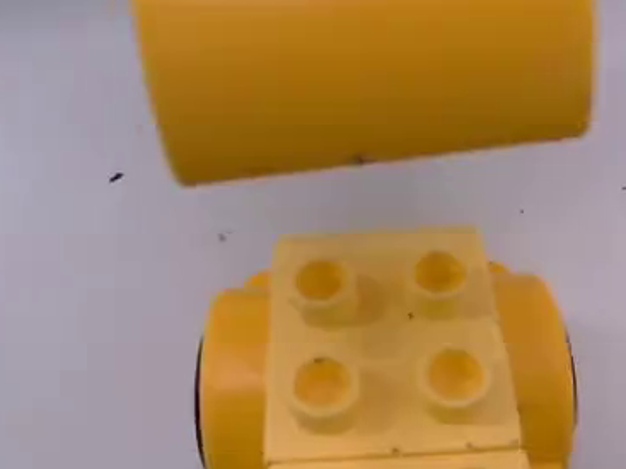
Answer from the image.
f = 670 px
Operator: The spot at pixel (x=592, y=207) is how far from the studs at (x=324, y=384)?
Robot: I'd say 10.2 centimeters.
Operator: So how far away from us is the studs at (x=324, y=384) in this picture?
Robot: I'd say 8.6 centimeters.
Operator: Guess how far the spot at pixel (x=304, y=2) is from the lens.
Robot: The spot at pixel (x=304, y=2) sits about 5.0 centimeters away.
